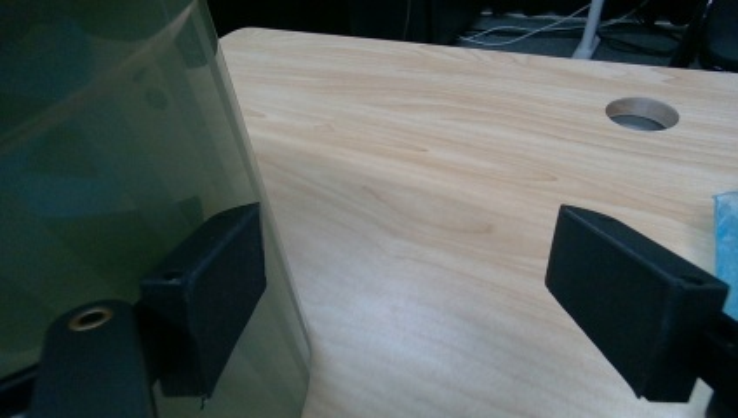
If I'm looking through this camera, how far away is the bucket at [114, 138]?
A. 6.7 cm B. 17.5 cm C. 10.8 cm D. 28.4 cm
A
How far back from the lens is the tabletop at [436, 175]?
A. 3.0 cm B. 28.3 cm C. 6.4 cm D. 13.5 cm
B
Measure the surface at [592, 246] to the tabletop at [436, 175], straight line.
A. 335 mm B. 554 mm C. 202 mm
C
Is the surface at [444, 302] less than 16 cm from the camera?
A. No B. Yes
A
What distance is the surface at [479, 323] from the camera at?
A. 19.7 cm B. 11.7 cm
A
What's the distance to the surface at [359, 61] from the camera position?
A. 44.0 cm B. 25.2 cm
A
